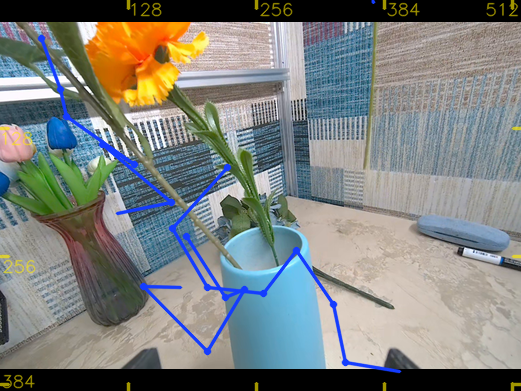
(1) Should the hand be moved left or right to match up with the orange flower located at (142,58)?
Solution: left
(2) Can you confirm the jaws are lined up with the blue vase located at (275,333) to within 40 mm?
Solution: No
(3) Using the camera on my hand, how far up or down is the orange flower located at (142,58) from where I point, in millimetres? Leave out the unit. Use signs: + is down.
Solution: -106
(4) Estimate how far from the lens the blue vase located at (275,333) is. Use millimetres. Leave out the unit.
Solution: 173
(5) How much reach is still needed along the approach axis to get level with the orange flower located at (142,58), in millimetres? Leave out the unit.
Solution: 94
